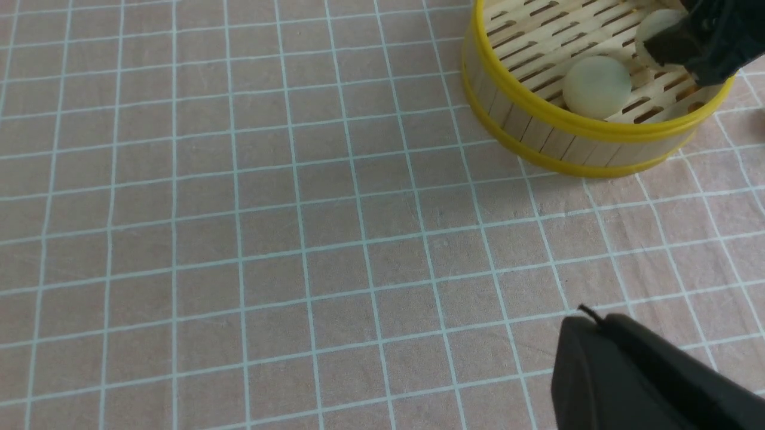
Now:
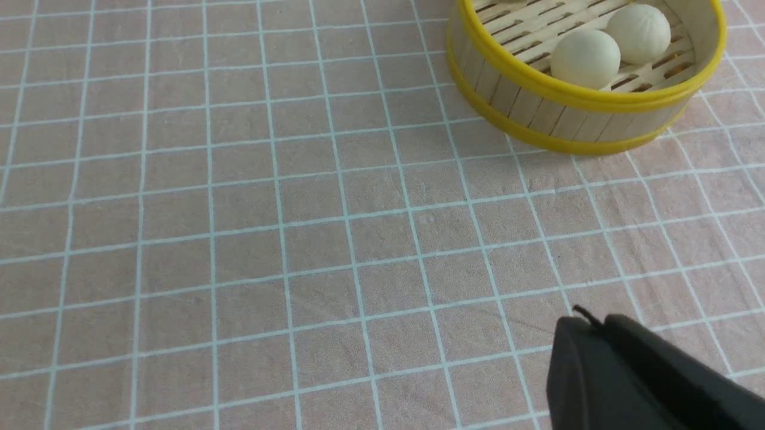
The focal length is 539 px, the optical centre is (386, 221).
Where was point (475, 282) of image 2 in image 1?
[485, 306]
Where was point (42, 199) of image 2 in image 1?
[83, 226]
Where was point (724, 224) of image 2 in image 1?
[729, 248]
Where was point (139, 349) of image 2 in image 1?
[178, 370]
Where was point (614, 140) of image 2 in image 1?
[624, 165]
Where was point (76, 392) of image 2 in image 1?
[122, 409]
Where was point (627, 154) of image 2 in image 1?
[637, 176]
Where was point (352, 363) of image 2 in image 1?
[371, 384]
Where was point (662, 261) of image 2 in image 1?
[666, 286]
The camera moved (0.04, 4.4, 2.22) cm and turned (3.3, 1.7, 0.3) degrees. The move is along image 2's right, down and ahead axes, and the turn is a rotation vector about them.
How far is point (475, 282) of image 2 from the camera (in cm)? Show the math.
Match in image 1: (485, 306)
Lens distortion: small
Corrected for the turn = (485, 306) rotated by (-3.3, -1.7, -0.3) degrees = (470, 337)
Parallax in y = 337 - 282 = 55 px
Pixels from centre = 337 - 221 = 116 px
Depth = (focal length * move down - pixels from centre * move ahead) / parallax = (539 * 4.4 - 116 * 2.22) / 55 = (2371.6 - 257.52) / 55 = 2114.08 / 55 = 38.4 cm
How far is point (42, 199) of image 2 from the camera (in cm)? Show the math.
Match in image 1: (83, 226)
Lens distortion: small
Corrected for the turn = (83, 226) rotated by (-3.3, -1.7, -0.3) degrees = (61, 259)
Parallax in y = 259 - 199 = 60 px
Pixels from centre = 259 - 221 = 38 px
Depth = (focal length * move down - pixels from centre * move ahead) / parallax = (539 * 4.4 - 38 * 2.22) / 60 = (2371.6 - 84.36) / 60 = 2287.24 / 60 = 38.1 cm
